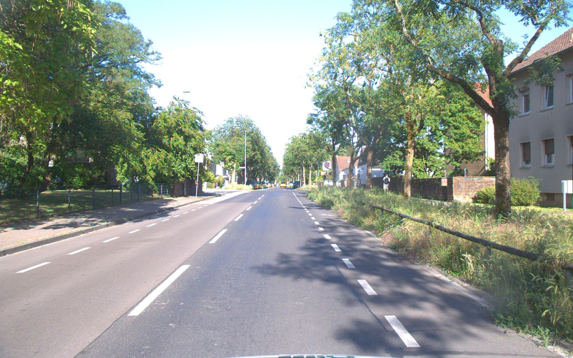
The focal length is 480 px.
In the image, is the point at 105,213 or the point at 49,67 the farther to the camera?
the point at 105,213

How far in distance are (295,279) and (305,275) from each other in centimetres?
22

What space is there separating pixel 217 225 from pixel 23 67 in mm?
6749

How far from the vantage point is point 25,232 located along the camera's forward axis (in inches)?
507

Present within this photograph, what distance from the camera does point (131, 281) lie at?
6877 mm

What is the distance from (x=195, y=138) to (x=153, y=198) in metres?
6.72

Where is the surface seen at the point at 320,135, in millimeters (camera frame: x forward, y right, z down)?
(46583, 2891, -3774)

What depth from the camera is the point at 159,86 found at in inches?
1464

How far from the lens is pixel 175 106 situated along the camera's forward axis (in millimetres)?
36552

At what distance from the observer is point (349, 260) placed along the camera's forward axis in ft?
28.9

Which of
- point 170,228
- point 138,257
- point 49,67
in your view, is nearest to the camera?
point 138,257

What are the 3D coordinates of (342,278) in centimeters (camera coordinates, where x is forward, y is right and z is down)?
(729, 78, 148)

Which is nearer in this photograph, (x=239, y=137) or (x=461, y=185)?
(x=461, y=185)

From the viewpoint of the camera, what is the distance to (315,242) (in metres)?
11.2

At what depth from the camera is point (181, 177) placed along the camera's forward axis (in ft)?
120

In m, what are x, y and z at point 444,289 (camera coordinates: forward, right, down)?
(6.62, 2.10, 1.48)

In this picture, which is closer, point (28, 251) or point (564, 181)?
point (28, 251)

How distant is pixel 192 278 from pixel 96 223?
33.3ft

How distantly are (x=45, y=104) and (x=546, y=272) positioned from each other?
12057mm

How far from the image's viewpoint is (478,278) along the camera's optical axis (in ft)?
23.2

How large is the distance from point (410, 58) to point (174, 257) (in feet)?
23.5

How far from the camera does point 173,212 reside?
73.0 ft

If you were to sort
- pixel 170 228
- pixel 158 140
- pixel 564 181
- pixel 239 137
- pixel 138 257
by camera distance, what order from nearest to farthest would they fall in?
pixel 138 257, pixel 170 228, pixel 564 181, pixel 158 140, pixel 239 137
